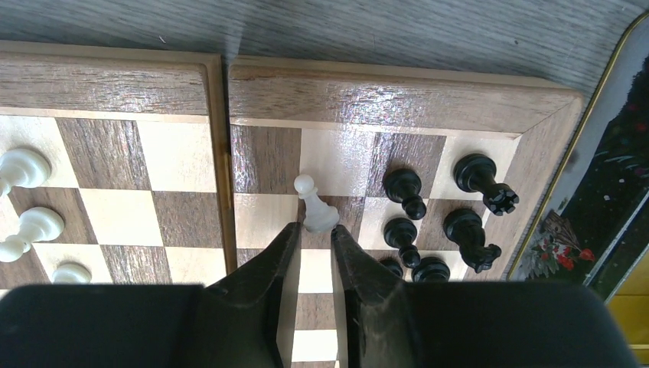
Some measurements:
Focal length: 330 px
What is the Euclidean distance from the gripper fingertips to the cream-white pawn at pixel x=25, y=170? 0.114 m, roughly.
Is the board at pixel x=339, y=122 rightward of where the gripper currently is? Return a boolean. true
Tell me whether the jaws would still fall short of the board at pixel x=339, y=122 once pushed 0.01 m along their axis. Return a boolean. true
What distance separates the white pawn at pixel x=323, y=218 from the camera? 0.147 m, roughly.
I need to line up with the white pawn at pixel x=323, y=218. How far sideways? 0.004 m to the right to line up with the white pawn at pixel x=323, y=218.
